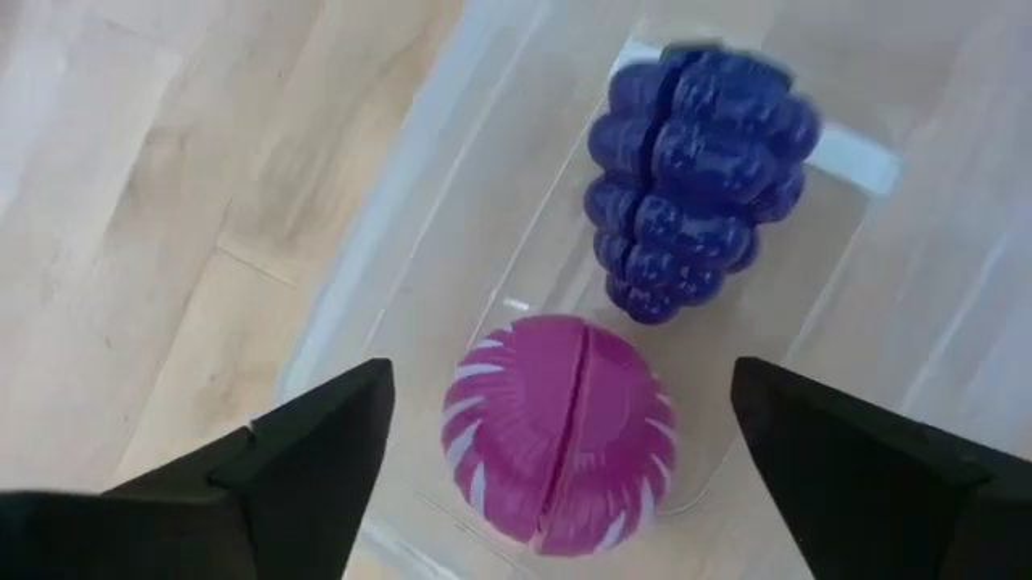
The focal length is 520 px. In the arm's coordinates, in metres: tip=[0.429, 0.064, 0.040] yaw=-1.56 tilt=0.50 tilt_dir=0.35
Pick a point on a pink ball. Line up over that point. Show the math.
Pink ball: pixel (557, 434)
Spot straight below the gripper: (568, 385)
Error right in the picture ≈ -0.002 m
Error up in the picture ≈ -0.009 m
Picture right, in the arm's axes = (cos(yaw), sin(yaw)) = (cos(-1.56), sin(-1.56)) = (0.011, -1.000)
Picture up, in the arm's axes = (-sin(yaw), cos(yaw)) = (1.000, 0.011)
Move = error right × picture right + error up × picture up = -0.002 × (0.011, -1.000) + (-0.009) × (1.000, 0.011) = (-0.009, 0.002) m
Target = tip + move = (0.429, 0.064) + (-0.009, 0.002) = (0.420, 0.066) m
Distance to move = √((-0.009)² + 0.002²) = 0.009 m
Lined up before moving (within 0.02 m)? 0.009 < 0.02, so yes
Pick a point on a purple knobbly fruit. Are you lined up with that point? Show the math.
Purple knobbly fruit: pixel (711, 163)
Spot straight below the gripper: (568, 385)
Error right in the picture ≈ 0.029 m
Error up in the picture ≈ 0.044 m
Picture right, in the arm's axes = (cos(yaw), sin(yaw)) = (cos(-1.56), sin(-1.56)) = (0.011, -1.000)
Picture up, in the arm's axes = (-sin(yaw), cos(yaw)) = (1.000, 0.011)
Move = error right × picture right + error up × picture up = 0.029 × (0.011, -1.000) + 0.044 × (1.000, 0.011) = (0.044, -0.029) m
Target = tip + move = (0.429, 0.064) + (0.044, -0.029) = (0.473, 0.035) m
Distance to move = √(0.044² + (-0.029)²) = 0.053 m
Lined up (within 0.02 m)? 0.053 ≥ 0.02, so no
